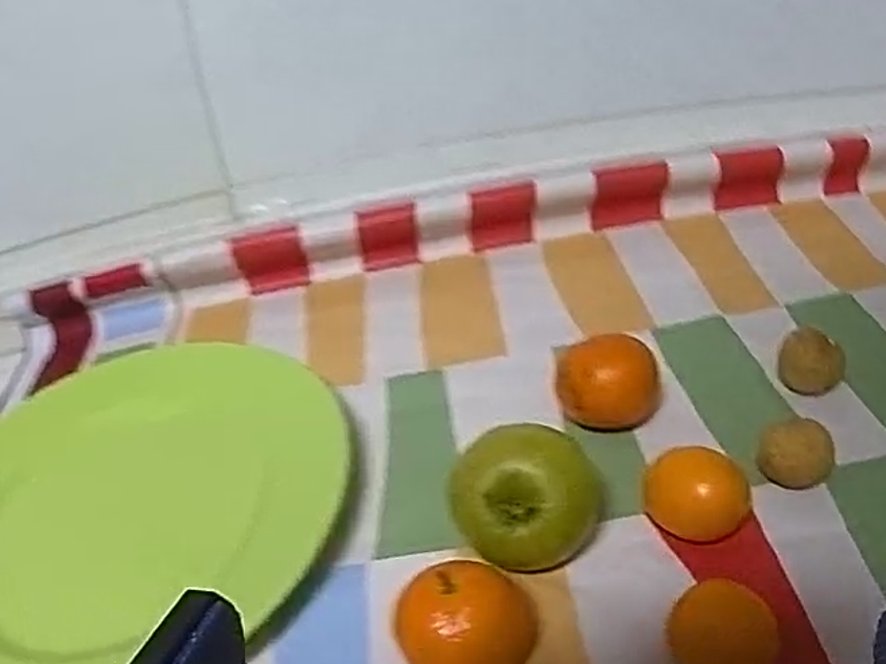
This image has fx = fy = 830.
**Question:** If you stood beside the camera facing the same way as the lens, which side is the green plate at x=160, y=474 on, right or left? Format: JSON
**Answer:** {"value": "left"}

**Question:** Suppose the green plate at x=160, y=474 and a cup placed at the exact middle of the image trade positions. Which way does the cup travel, left or right? Format: JSON
**Answer:** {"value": "left"}

